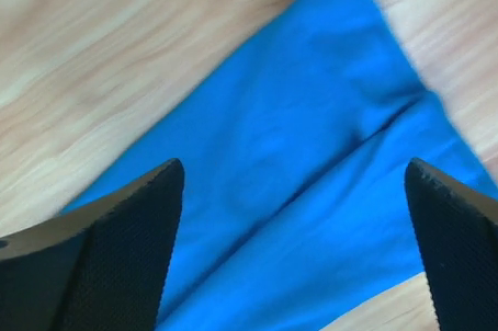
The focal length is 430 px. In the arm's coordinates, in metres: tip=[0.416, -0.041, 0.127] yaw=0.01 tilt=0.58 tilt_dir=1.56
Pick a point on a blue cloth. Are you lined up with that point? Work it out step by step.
Blue cloth: at (296, 140)
Going straight down, the gripper lands at: (293, 96)
Offset right in the image ≈ 0.002 m
Offset up in the image ≈ -0.028 m
Image right, in the arm's axes = (cos(yaw), sin(yaw)) = (cos(0.01), sin(0.01)) = (1.000, 0.010)
Image up, in the arm's axes = (-sin(yaw), cos(yaw)) = (-0.010, 1.000)
Move = offset right * image right + offset up * image up = 0.002 * (1.000, 0.010) + (-0.028) * (-0.010, 1.000) = (0.002, -0.028) m
New position = tip + move = (0.416, -0.041) + (0.002, -0.028) = (0.418, -0.069) m
Distance to move = sqrt(0.002^2 + (-0.028)^2) = 0.028 m
Lined up (within 0.02 m)? 0.028 >= 0.02, so no
